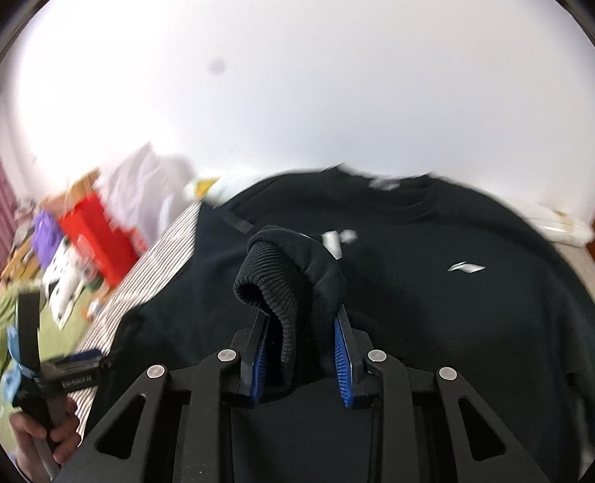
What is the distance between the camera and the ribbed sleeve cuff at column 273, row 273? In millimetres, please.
98
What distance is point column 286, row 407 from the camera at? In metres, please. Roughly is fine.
0.16
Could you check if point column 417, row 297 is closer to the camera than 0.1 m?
no
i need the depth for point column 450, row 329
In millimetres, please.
186
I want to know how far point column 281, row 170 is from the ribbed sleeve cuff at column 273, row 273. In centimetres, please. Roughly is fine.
39
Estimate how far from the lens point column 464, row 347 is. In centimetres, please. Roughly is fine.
17
